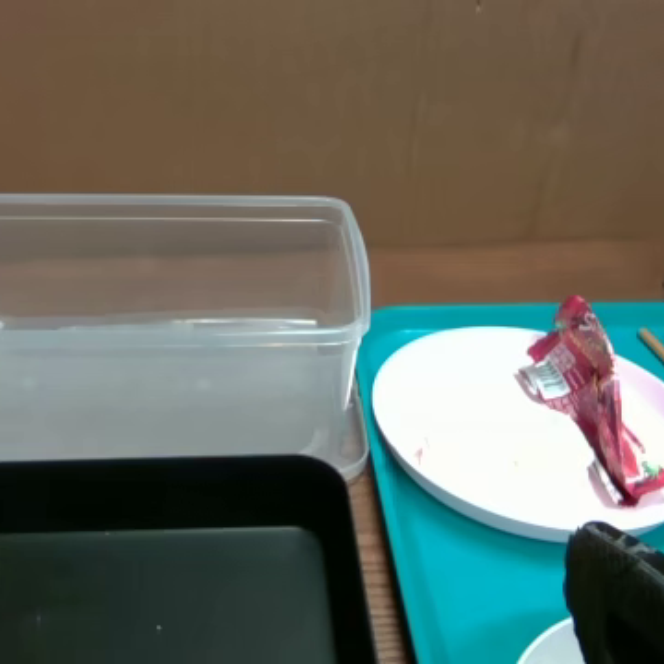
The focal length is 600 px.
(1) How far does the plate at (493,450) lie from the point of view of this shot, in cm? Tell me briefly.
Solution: Roughly 34.7 centimetres.
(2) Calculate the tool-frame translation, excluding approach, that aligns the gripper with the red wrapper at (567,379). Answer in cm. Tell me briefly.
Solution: You'd move 17.5 centimetres to the right and 11.6 centimetres down.
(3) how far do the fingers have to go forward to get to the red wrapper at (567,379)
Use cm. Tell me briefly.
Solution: It's 25.1 centimetres.
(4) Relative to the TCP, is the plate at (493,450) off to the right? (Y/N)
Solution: Y
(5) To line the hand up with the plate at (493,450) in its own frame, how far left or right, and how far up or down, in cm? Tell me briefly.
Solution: Move 12.1 centimetres to the right and 14.1 centimetres down.
